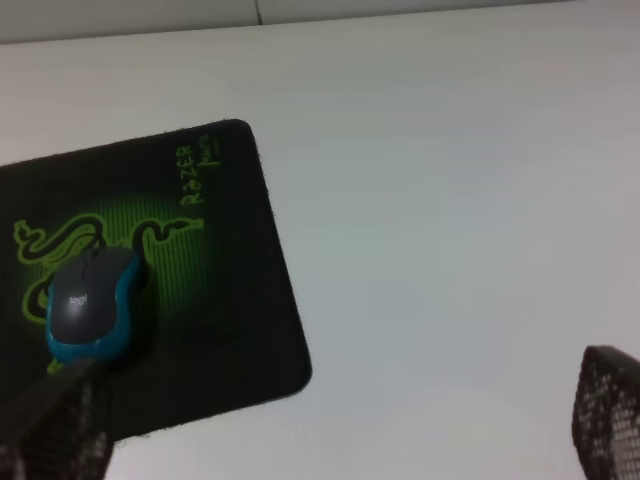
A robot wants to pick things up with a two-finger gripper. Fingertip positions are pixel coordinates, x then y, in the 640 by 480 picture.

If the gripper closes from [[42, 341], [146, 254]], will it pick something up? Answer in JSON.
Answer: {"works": true}

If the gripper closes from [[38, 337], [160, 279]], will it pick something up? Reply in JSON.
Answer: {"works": true}

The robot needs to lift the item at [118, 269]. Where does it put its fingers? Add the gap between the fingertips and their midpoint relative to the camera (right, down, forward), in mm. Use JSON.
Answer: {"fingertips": [[44, 315], [153, 301]], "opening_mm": 75, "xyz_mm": [-151, 44, 420]}

